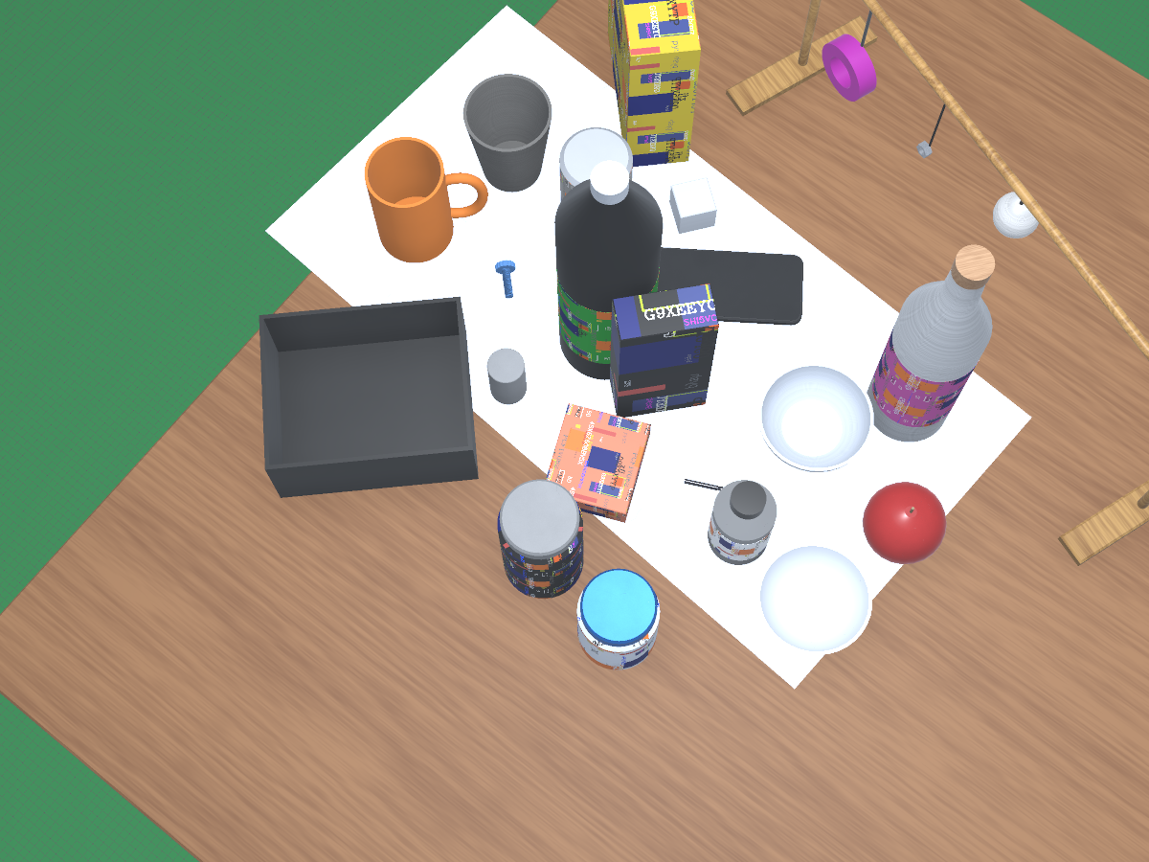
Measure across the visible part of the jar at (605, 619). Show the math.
True size ≈ 6.7 cm
Edge pixels: (577, 619), (659, 619)
Apparent size = 659 - 577 = 82 px
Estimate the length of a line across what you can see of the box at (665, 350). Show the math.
True size ≈ 9.1 cm
Edge pixels: (610, 359), (715, 342)
Apparent size = sqrt((715 - 610)^2 + (359 - 342)^2) = 106 px
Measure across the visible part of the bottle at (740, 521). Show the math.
True size ≈ 5.3 cm
Edge pixels: (711, 512), (771, 532)
Apparent size = sqrt((771 - 711)^2 + (532 - 512)^2) = 63 px
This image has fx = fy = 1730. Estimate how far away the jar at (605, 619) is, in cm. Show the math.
Distance = focal length * true size / apparent size = 1730 * 6.7 / 82 = 141.4 cm
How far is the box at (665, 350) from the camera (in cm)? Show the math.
Distance = focal length * true size / apparent size = 1730 * 9.1 / 106 = 148.5 cm
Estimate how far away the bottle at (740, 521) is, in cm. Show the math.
Distance = focal length * true size / apparent size = 1730 * 5.3 / 63 = 145.5 cm
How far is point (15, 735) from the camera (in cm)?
227.6
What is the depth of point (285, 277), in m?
2.50
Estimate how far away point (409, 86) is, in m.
2.60
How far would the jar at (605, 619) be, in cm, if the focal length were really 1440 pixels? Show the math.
Distance = focal length * true size / apparent size = 1440 * 6.7 / 82 = 117.7 cm
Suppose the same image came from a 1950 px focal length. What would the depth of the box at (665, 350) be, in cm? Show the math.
Distance = focal length * true size / apparent size = 1950 * 9.1 / 106 = 167.4 cm
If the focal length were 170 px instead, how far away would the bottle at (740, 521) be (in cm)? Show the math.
Distance = focal length * true size / apparent size = 170 * 5.3 / 63 = 14.3 cm
